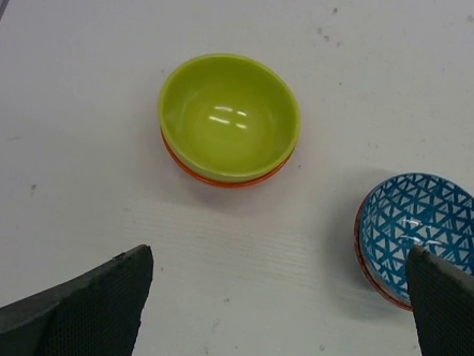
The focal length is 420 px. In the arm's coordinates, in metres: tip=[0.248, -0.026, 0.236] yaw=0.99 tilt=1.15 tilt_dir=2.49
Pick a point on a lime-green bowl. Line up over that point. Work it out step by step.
Lime-green bowl: at (230, 114)
Going straight down, the gripper lands at: (242, 310)
Gap right in the picture ~ -0.020 m
Gap up in the picture ~ 0.167 m
Picture right, in the arm's axes = (cos(yaw), sin(yaw)) = (cos(0.99), sin(0.99)) = (0.549, 0.836)
Picture up, in the arm's axes = (-sin(yaw), cos(yaw)) = (-0.836, 0.549)
Move = gap right * picture right + gap up * picture up = -0.020 * (0.549, 0.836) + 0.167 * (-0.836, 0.549) = (-0.151, 0.075) m
Target = tip + move = (0.248, -0.026) + (-0.151, 0.075) = (0.097, 0.049) m
Length of the move = sqrt((-0.151)**2 + 0.075**2) = 0.169 m
Already lined up (within 0.02 m)? 0.169 >= 0.02, so no
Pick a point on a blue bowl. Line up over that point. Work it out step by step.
Blue bowl: at (415, 208)
Going straight down, the gripper lands at: (242, 310)
Gap right in the picture ~ 0.150 m
Gap up in the picture ~ 0.090 m
Picture right, in the arm's axes = (cos(yaw), sin(yaw)) = (cos(0.99), sin(0.99)) = (0.549, 0.836)
Picture up, in the arm's axes = (-sin(yaw), cos(yaw)) = (-0.836, 0.549)
Move = gap right * picture right + gap up * picture up = 0.150 * (0.549, 0.836) + 0.090 * (-0.836, 0.549) = (0.007, 0.175) m
Target = tip + move = (0.248, -0.026) + (0.007, 0.175) = (0.255, 0.149) m
Length of the move = sqrt(0.007**2 + 0.175**2) = 0.175 m
Already lined up (within 0.02 m)? 0.175 >= 0.02, so no
